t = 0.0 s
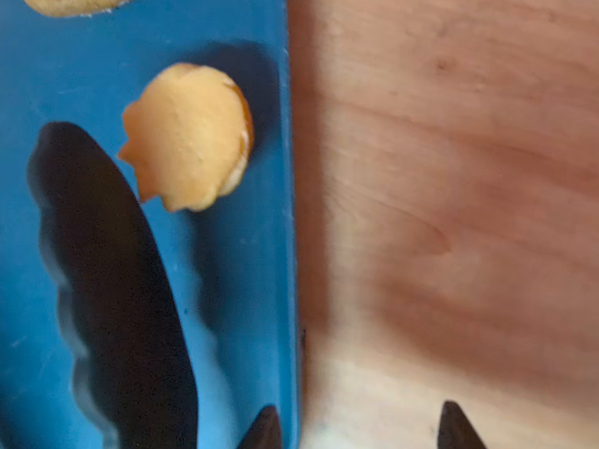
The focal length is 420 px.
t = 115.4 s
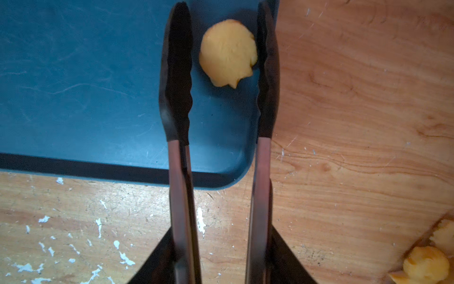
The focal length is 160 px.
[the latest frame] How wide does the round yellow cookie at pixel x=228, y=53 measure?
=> about 1.6 inches
